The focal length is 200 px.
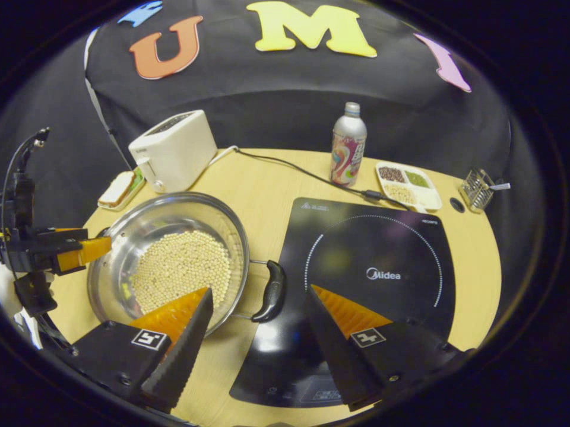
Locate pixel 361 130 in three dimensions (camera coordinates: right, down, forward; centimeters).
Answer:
(15.0, -17.4, 30.7)

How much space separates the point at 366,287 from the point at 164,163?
1.419ft

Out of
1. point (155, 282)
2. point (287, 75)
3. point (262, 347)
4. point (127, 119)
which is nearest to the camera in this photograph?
point (262, 347)

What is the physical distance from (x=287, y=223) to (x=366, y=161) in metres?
0.318

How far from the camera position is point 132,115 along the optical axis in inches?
19.72

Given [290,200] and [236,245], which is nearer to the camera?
[236,245]

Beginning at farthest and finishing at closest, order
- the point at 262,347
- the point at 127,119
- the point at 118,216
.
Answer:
1. the point at 127,119
2. the point at 118,216
3. the point at 262,347

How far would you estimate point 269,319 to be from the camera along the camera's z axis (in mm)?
183

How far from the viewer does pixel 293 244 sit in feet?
0.852

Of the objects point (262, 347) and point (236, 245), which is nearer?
point (262, 347)

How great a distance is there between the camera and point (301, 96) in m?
0.477

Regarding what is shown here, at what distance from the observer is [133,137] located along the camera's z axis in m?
0.589

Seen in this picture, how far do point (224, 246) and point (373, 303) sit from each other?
0.722 ft

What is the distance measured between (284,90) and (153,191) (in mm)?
506

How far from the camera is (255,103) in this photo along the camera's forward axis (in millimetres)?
513

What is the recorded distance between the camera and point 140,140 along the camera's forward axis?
302mm

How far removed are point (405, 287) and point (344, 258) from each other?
10.0cm

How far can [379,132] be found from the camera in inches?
20.10

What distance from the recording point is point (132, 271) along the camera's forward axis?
0.750ft

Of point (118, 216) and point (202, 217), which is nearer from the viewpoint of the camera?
point (202, 217)

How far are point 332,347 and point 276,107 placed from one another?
0.639m

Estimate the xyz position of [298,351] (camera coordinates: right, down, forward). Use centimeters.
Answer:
(2.3, 16.5, 15.1)

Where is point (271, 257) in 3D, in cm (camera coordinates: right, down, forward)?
(-2.0, 7.7, 29.2)
